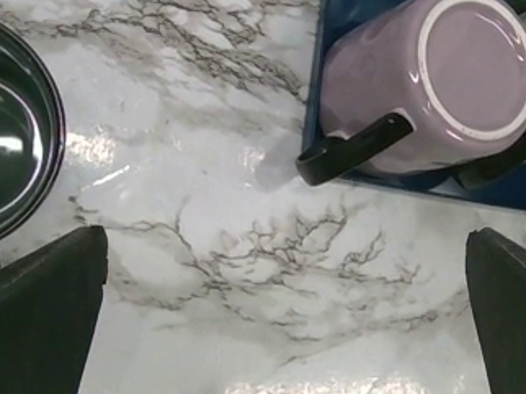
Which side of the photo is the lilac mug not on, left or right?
left
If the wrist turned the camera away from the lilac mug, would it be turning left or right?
left
